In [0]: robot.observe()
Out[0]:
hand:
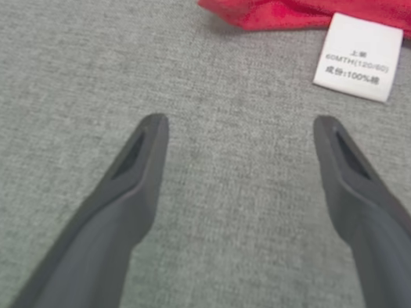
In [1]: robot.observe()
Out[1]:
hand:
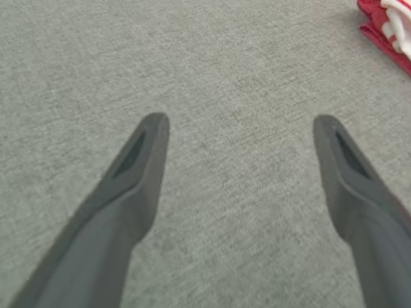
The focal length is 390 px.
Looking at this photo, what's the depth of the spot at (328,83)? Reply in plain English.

Maybe 174 millimetres.

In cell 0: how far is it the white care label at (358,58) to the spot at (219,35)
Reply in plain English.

Looks like 52 millimetres.

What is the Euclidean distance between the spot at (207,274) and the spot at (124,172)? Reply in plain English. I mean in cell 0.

Looks like 36 millimetres.

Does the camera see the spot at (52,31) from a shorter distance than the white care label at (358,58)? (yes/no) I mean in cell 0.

no

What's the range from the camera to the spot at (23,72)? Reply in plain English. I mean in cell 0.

It's roughly 139 millimetres from the lens.

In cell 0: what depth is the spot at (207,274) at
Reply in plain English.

Around 105 millimetres.

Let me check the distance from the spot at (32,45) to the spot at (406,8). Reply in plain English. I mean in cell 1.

Around 180 millimetres.

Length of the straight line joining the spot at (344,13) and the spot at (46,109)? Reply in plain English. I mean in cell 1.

Approximately 170 millimetres.

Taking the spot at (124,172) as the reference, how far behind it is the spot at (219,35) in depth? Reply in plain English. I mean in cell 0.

Close to 53 millimetres.

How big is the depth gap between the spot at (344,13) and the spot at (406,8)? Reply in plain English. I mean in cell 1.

I'd say 40 millimetres.

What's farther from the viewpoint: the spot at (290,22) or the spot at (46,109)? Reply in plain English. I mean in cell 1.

Farther: the spot at (290,22)

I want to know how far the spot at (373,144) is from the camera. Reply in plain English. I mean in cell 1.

Roughly 153 millimetres from the viewpoint.

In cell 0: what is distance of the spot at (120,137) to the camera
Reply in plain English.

Close to 125 millimetres.

